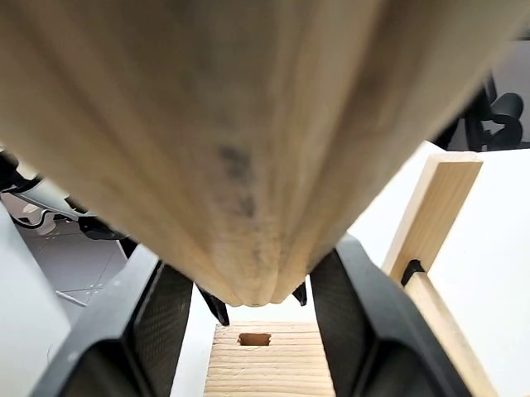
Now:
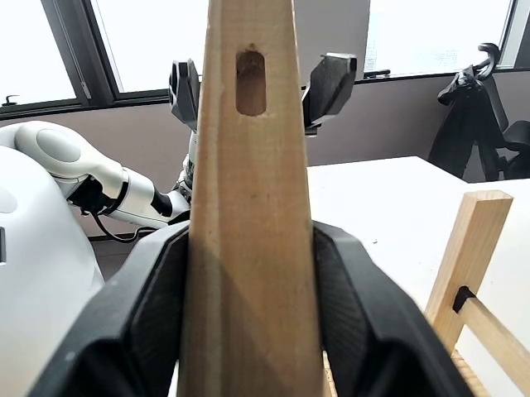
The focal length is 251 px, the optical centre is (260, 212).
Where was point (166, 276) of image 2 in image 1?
on the gripper
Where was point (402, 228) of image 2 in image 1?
[381, 200]
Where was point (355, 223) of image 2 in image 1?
hidden
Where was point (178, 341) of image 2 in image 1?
on the gripper
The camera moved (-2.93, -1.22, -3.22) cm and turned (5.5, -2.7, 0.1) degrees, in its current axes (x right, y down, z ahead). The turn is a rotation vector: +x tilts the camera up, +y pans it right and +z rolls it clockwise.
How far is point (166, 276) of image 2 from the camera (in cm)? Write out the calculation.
In image 1: it moves with the camera, so can't triangulate
Depth by eye ≈ 6.7 cm
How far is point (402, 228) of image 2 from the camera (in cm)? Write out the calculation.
In image 1: (381, 200)
Lens distortion: small
Corrected for the turn = (381, 200) rotated by (-5.5, 2.7, -0.1) degrees = (396, 224)
Parallax in x = 396 − 402 = -6 px, too small to triangulate
Depth by eye ≈ 55.3 cm
